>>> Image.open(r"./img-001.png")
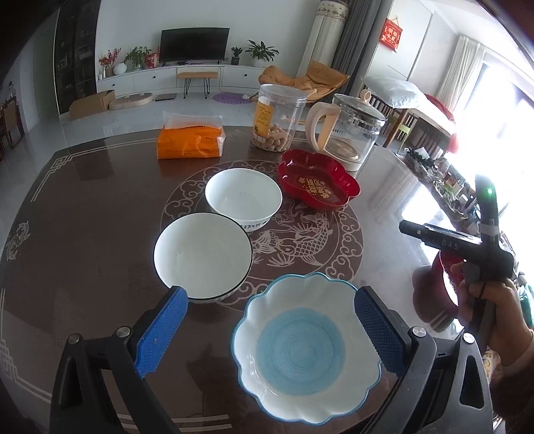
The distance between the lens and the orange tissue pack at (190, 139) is 0.372 metres.
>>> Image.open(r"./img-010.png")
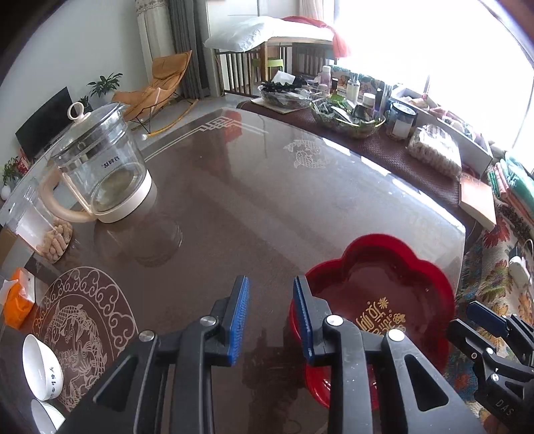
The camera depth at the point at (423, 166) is 0.469 metres.
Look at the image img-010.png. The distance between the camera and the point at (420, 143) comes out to 0.456 metres.
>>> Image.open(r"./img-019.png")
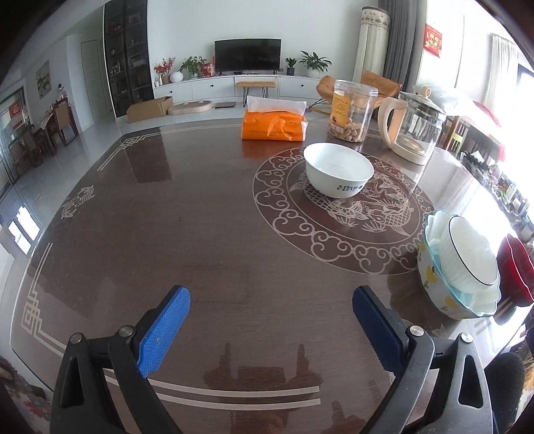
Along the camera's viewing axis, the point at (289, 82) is 2.130 metres out.
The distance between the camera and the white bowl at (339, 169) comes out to 0.324 metres.
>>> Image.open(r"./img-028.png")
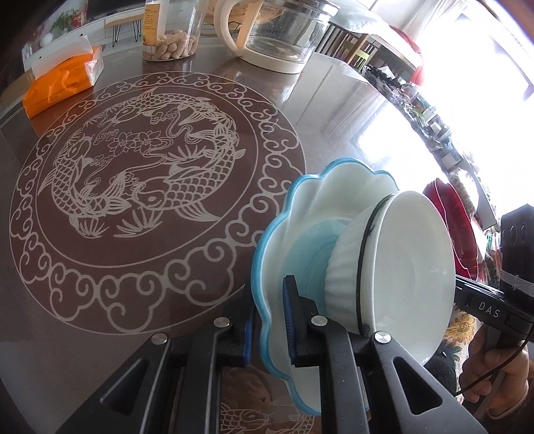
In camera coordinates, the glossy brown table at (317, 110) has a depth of 0.272 metres.
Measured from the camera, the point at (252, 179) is 0.182 metres away.
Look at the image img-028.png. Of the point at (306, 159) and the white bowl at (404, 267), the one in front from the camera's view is the white bowl at (404, 267).
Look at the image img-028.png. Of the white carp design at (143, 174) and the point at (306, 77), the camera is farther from the point at (306, 77).
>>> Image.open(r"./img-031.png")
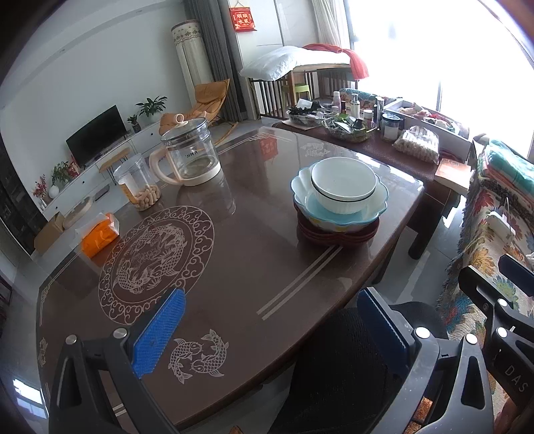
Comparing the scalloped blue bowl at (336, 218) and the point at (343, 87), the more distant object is the point at (343, 87).
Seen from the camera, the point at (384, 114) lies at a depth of 0.709 metres.
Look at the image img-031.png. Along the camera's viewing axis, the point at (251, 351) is 0.263 metres out.
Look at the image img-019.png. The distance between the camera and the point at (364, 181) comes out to 0.256 metres.
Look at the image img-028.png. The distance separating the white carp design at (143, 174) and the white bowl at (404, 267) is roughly 0.231 metres.
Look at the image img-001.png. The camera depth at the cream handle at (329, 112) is 0.407 metres.
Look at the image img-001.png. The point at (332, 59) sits 1.853 metres from the camera.
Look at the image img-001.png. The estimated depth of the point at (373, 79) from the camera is 1.425 metres.
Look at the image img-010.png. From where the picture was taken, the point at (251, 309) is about 0.215 metres away.
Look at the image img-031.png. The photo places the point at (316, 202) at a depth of 0.328 metres.
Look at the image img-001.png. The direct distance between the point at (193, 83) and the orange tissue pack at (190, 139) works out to 2.352 metres.
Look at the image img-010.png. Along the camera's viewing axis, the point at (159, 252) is 0.258 metres out.
